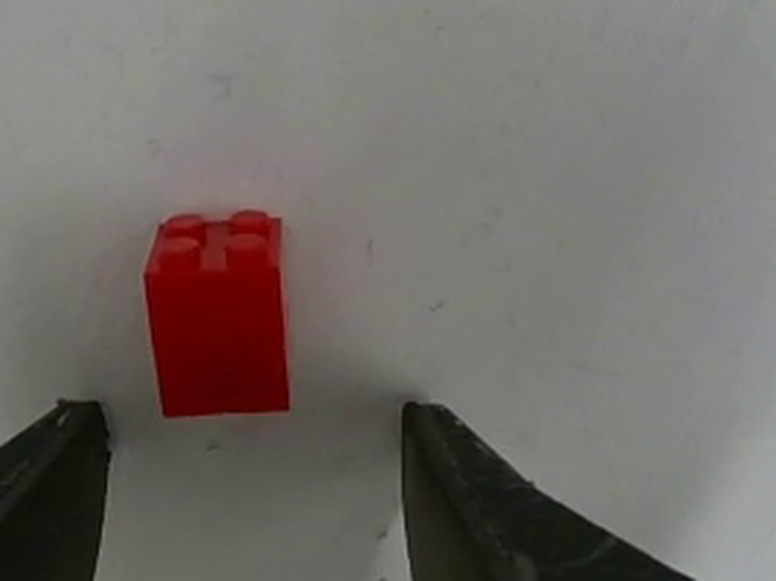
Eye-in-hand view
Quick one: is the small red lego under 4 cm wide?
Yes.
